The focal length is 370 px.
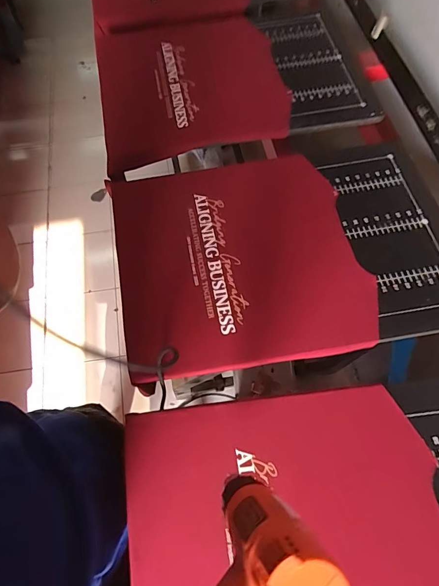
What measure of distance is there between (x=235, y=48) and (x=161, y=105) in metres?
0.30

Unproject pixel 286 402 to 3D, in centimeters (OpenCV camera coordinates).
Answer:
(9.8, 16.4, 56.6)

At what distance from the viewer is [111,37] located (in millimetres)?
1004

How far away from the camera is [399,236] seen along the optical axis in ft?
2.33

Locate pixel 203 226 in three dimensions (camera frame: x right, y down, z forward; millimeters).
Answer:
(-32, -126, 701)

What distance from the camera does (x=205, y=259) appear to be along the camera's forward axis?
0.67m

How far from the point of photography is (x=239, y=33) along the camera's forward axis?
99.5cm

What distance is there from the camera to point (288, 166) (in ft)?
2.44

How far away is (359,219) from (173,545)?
2.023 ft

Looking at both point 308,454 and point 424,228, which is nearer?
point 308,454

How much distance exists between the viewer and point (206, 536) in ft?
1.63

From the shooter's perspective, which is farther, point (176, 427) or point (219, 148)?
point (219, 148)

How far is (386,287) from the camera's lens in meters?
0.66

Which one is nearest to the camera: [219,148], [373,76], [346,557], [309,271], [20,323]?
[346,557]

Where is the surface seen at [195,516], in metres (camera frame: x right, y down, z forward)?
(-0.035, 0.308, 0.510)

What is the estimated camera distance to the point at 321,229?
708mm

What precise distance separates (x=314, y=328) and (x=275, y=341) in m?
0.07

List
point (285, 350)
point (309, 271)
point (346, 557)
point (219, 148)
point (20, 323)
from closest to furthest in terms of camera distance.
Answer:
point (346, 557), point (285, 350), point (309, 271), point (20, 323), point (219, 148)

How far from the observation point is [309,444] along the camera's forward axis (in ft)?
1.79

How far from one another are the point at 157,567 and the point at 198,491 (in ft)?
0.34

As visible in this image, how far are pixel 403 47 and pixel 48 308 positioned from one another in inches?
62.75

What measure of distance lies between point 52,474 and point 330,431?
1.246 feet

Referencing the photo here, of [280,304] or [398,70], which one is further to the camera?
[398,70]
